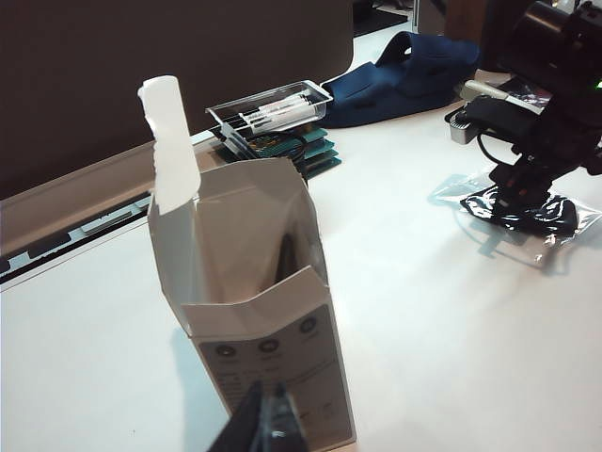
Distance of the mask box at (253,310) from the lens? Answer in centimetres.
About 20.5 cm
Distance of the point at (558,336) from the lens? Answer in centimetres.
About 38.3 cm
Distance of the point at (65,253) from the lens? Answer in centimetres.
About 55.6 cm
Distance of the point at (554,233) from the lens? Answer in centimetres.
About 47.8 cm
Distance of the point at (551,438) from the lens? Answer in centimetres.
About 31.7 cm
Distance of the point at (45,176) from the lens? Answer in centimetres.
About 61.8 cm
What depth would a depth sensor at the camera report for the point at (337,53)? Answer in centimetres.
About 84.9 cm
